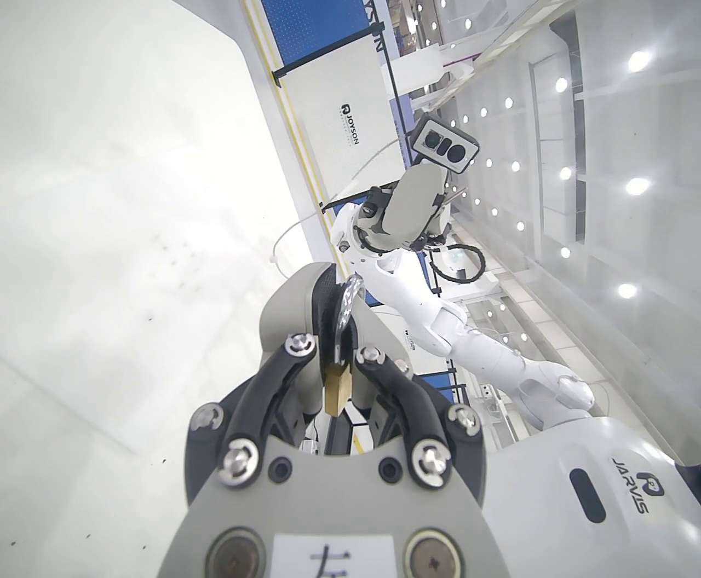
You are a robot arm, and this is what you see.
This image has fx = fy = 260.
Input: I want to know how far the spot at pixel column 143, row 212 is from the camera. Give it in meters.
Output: Approx. 0.252 meters.
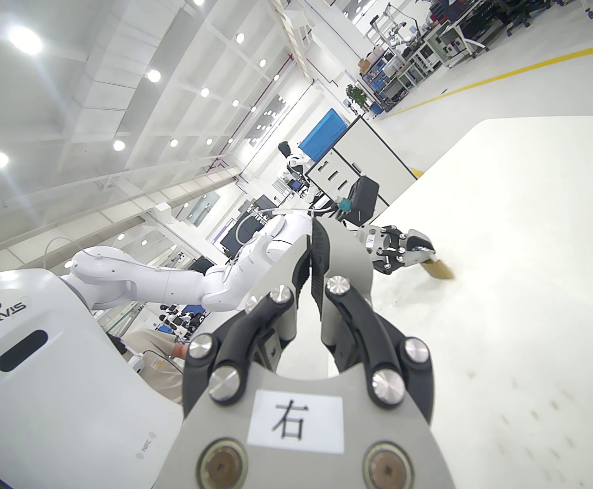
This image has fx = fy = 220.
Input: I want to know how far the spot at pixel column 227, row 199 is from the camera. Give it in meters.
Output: Approx. 6.198 meters.
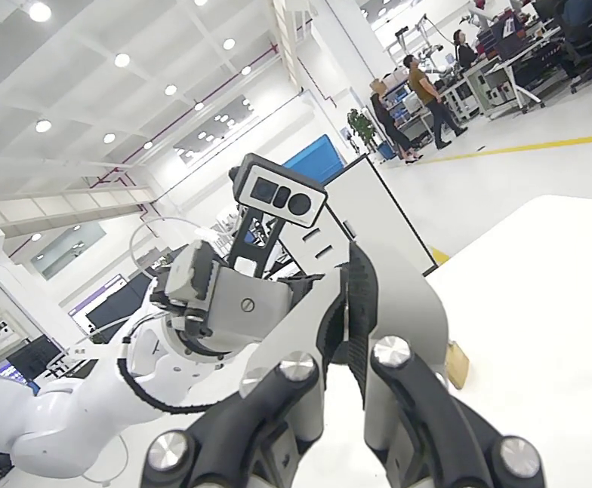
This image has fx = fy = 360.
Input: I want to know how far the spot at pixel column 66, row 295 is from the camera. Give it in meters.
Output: Approx. 6.151 meters.
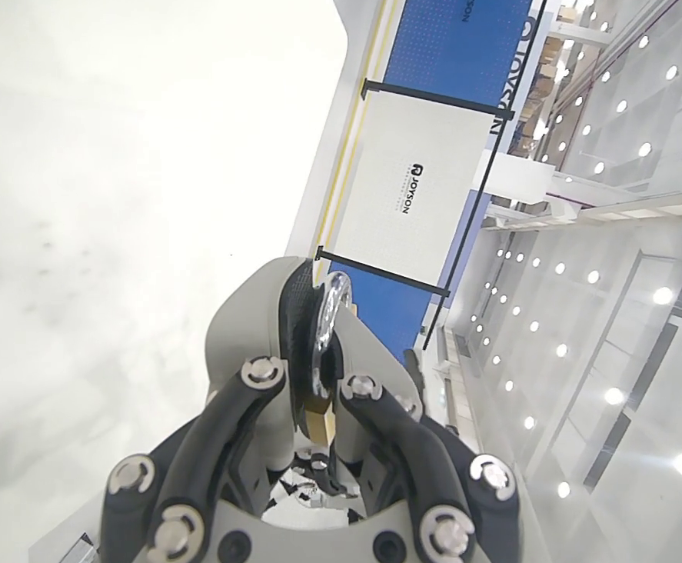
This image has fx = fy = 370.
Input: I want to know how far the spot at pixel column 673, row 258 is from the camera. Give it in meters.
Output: Approx. 8.323 meters.
